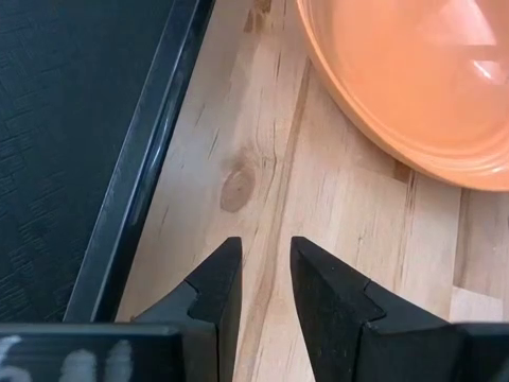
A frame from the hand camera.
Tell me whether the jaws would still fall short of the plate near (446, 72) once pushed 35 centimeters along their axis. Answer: no
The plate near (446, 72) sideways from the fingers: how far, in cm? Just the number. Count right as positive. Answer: +14.5
